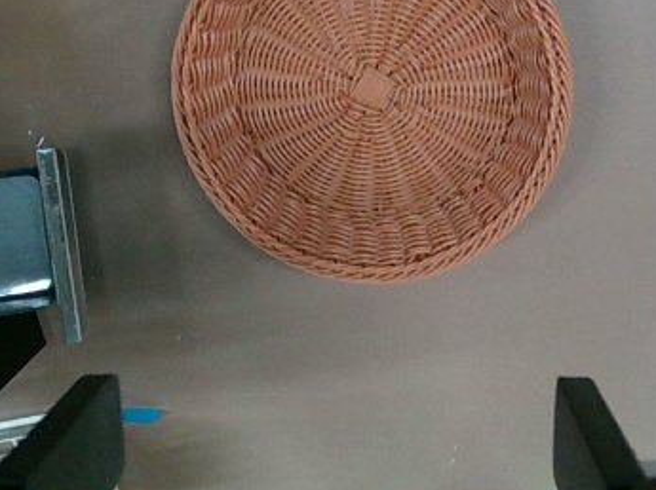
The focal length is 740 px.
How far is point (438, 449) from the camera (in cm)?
69.0
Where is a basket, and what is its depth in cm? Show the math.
Pixel: (375, 61)
Edges: (173, 86), (571, 86)
Size in the image = 571 - 173 = 398 px
Real size ≈ 28.8 cm
Distance from the camera = focal length × real size / size in the image = 740 × 28.8 / 398 = 53.5 cm
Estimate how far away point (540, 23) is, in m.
0.516
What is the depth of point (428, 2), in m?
0.557
